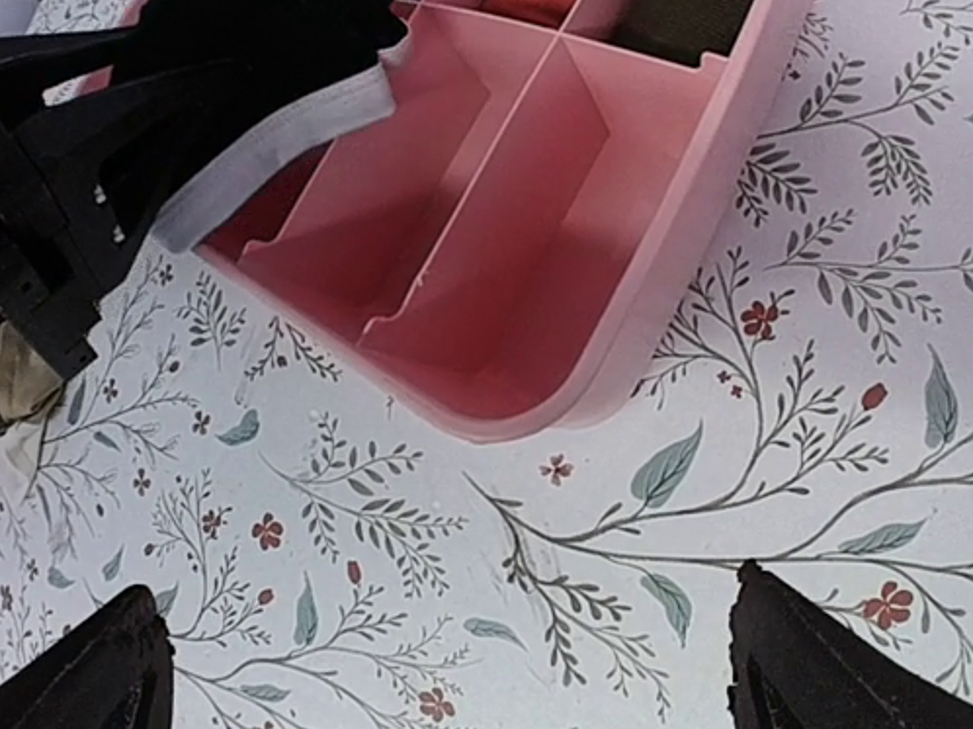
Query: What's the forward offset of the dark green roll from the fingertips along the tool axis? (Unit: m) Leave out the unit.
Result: 0.146
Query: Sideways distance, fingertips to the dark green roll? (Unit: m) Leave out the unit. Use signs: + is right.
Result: 0.079
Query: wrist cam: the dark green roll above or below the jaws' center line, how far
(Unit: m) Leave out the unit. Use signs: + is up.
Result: 0.087
